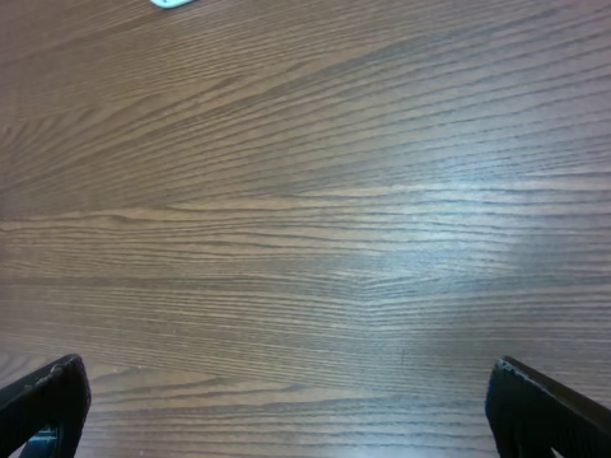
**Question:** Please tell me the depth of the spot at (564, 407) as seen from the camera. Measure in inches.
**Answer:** Its depth is about 2.8 inches.

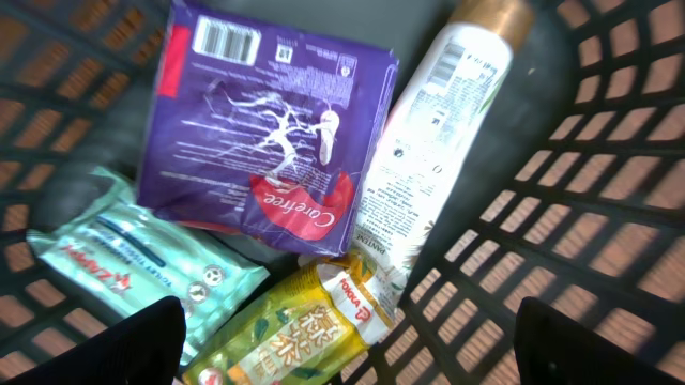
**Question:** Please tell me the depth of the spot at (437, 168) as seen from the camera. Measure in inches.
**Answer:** Its depth is about 8.5 inches.

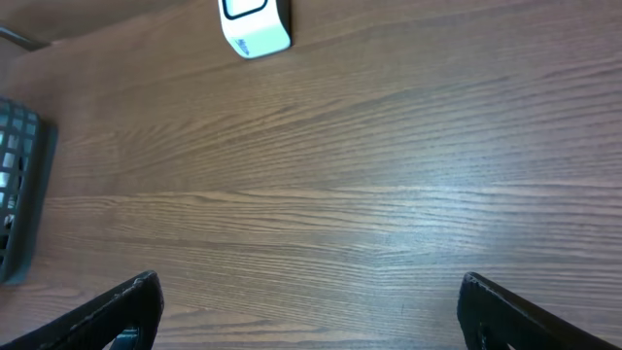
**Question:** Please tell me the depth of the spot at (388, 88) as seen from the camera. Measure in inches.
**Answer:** Its depth is about 15.6 inches.

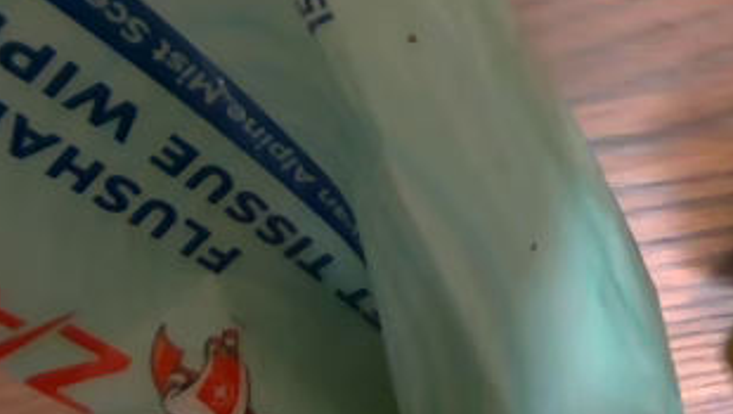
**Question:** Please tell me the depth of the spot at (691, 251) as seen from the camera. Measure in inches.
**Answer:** Its depth is about 5.2 inches.

